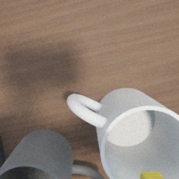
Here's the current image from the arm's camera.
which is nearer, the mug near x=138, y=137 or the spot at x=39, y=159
The spot at x=39, y=159.
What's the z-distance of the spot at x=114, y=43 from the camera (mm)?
267mm.
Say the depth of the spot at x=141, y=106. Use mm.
178mm.
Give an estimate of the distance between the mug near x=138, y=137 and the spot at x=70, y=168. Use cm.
9cm.
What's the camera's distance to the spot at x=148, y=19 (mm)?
264mm.
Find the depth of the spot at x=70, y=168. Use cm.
24cm.
